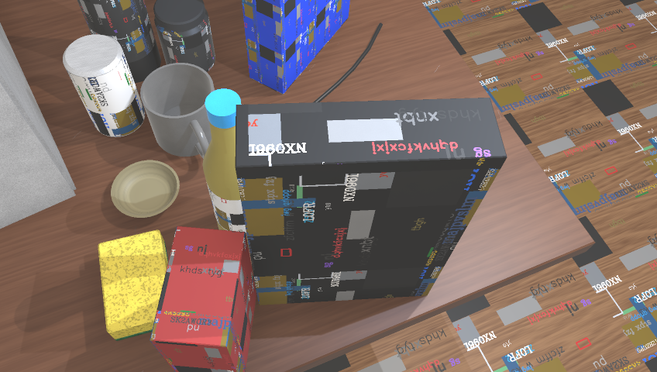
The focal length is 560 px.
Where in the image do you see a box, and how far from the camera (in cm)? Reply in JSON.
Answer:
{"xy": [206, 302], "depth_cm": 45.8}

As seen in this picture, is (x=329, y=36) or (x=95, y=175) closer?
(x=95, y=175)

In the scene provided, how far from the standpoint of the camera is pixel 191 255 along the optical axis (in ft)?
1.570

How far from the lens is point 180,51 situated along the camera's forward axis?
2.419 feet

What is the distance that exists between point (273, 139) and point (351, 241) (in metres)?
0.145

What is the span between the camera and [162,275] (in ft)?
1.976

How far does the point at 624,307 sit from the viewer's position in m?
1.364

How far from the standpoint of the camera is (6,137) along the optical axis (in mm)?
560

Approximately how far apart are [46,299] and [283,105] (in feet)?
1.279

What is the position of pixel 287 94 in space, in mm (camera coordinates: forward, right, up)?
(781, -58, 128)

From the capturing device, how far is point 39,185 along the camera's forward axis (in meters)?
0.637

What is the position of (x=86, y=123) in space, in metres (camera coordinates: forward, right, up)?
(0.739, -0.318, 0.082)

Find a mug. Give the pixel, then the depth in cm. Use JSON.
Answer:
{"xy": [178, 99], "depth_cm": 74.7}

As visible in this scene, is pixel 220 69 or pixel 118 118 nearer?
pixel 118 118

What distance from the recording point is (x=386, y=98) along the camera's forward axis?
78.6cm

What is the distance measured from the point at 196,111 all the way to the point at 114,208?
15.5 centimetres

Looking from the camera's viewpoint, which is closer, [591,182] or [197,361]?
[197,361]

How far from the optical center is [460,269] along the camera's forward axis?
2.161 feet

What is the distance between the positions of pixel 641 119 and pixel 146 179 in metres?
1.524

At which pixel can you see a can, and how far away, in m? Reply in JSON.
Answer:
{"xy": [104, 84], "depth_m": 0.644}
